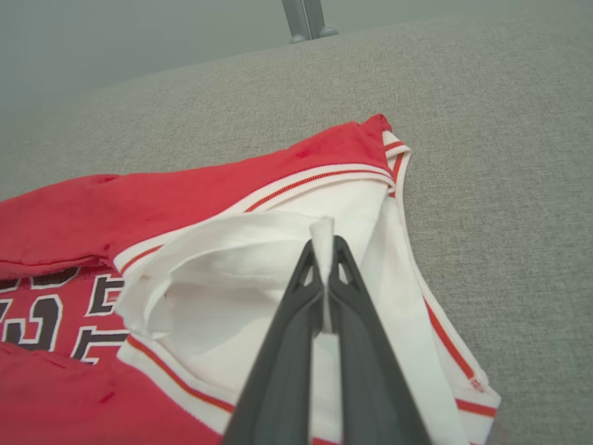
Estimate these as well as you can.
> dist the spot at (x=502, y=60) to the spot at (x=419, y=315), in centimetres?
22.0
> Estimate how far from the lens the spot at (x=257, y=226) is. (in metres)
0.137
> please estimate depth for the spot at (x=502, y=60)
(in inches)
8.8
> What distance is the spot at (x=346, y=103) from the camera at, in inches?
9.1
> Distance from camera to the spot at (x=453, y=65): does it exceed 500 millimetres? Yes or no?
no
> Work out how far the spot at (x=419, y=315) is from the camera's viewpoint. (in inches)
5.0
